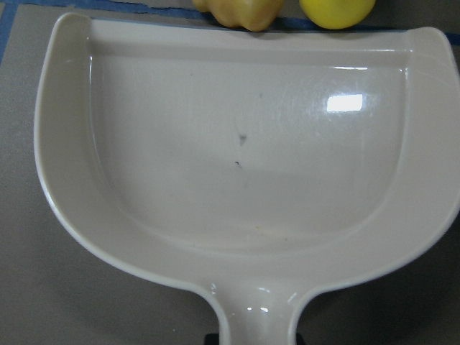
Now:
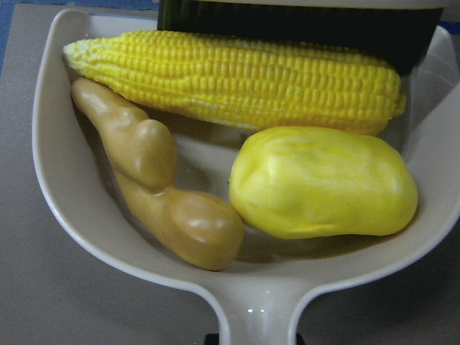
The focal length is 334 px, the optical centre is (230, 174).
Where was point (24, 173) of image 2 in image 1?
[15, 159]
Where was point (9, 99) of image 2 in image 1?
[6, 90]
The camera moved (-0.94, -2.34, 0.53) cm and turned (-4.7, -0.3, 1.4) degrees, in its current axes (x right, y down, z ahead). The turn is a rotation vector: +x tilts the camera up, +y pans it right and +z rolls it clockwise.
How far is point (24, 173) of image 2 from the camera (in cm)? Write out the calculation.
Same point in image 1: (15, 159)
Lens distortion: small
Corrected for the turn = (15, 159) rotated by (4.7, 0.3, -1.4) degrees = (15, 137)
Parallax in y = 137 − 173 = -36 px
Pixels from centre = 137 − 174 = -37 px
Depth = (focal length × move down − pixels from centre × move ahead) / parallax = (334 × (-2.34) − (-37) × 0.53) / (-36) = (-781.56 − (-19.61)) / (-36) = -761.95 / (-36) = 21.2 cm
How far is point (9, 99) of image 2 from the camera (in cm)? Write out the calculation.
Same point in image 1: (6, 90)
Lens distortion: small
Corrected for the turn = (6, 90) rotated by (4.7, 0.3, -1.4) degrees = (1, 66)
Parallax in y = 66 − 99 = -33 px
Pixels from centre = 66 − 174 = -108 px
Depth = (focal length × move down − pixels from centre × move ahead) / parallax = (334 × (-2.34) − (-108) × 0.53) / (-33) = (-781.56 − (-57.24)) / (-33) = -724.32 / (-33) = 21.9 cm
